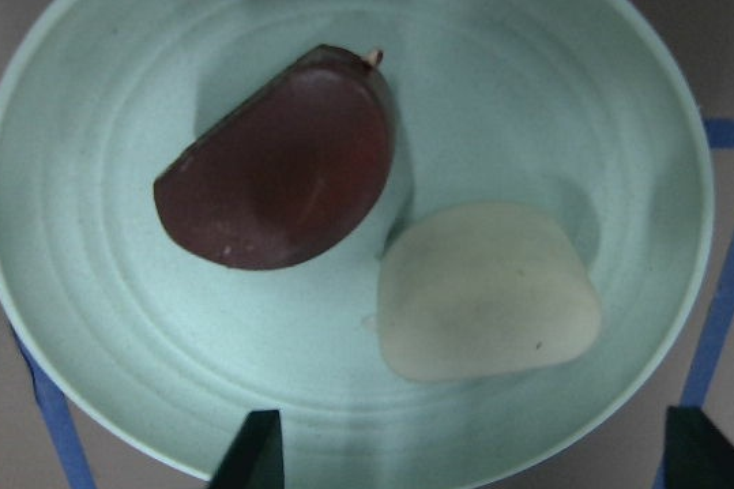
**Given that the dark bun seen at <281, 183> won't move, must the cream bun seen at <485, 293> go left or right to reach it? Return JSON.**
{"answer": "left"}

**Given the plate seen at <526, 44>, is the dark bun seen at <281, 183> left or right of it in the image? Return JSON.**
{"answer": "left"}

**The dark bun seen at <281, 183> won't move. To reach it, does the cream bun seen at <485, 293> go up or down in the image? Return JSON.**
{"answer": "up"}

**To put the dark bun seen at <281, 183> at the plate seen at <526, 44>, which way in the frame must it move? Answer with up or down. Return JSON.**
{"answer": "up"}

